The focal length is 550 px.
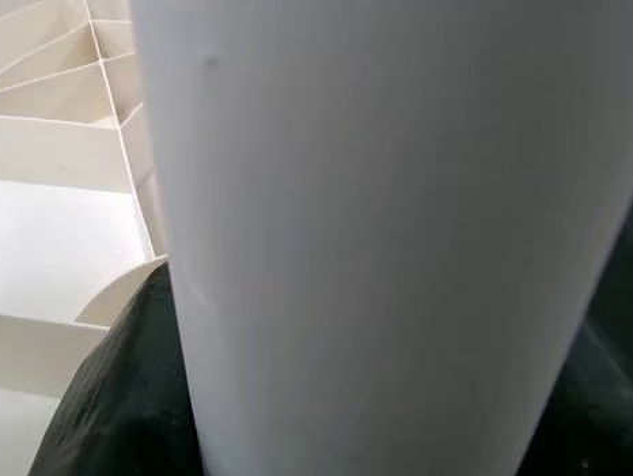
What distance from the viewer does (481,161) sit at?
0.165ft

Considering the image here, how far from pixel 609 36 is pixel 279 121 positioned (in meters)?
0.029

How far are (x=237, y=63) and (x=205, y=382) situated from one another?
3.3 centimetres

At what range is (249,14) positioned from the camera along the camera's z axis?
47mm

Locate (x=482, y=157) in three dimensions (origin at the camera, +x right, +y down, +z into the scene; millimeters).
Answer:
(15, -7, 50)

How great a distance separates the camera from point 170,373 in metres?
0.060

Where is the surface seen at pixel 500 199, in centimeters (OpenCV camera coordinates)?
(1.7, -0.4, 5.2)

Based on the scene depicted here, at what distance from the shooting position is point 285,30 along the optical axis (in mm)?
47

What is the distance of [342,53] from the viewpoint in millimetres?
47

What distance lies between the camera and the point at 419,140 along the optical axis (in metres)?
0.050

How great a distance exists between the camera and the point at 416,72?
0.047 meters

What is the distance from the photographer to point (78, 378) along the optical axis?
63 millimetres

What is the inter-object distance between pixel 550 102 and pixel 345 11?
0.064ft

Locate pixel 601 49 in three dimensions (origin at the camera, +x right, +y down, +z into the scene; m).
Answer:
(0.024, -0.016, 0.047)

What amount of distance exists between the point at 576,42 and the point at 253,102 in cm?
2.8

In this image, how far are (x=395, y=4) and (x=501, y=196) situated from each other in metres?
0.020

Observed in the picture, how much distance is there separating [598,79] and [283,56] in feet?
0.090

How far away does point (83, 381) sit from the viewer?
62 mm
